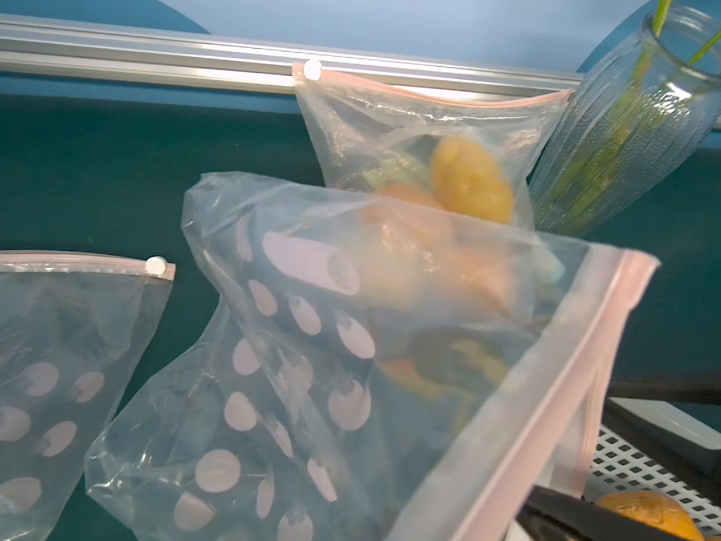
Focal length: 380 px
Prompt: Report the depth value at the spot at <88, 481>. Report lengths in cm. Reply in plain English.
Response: The camera is separated from the spot at <88, 481> by 26.1 centimetres.

Prompt: Check if the spot at <49, 305> is closer to camera than the spot at <366, 25>. (yes/no)
Response: Yes

Prompt: Tell me the distance between the spot at <88, 481> and the spot at <42, 154>. Report lengths in cm. Reply in plain English.
Response: The actual distance between the spot at <88, 481> and the spot at <42, 154> is close to 28.3 centimetres.

Prompt: what depth is the spot at <574, 219> at
Report lengths in cm. Reply in plain English.
Response: The camera depth at the spot at <574, 219> is 35.3 centimetres.

Prompt: How far is the spot at <14, 363> from where the picture was taken? Report lengths in cm. Reply in plain English.
Response: From where the picture was taken, the spot at <14, 363> is about 27.6 centimetres away.

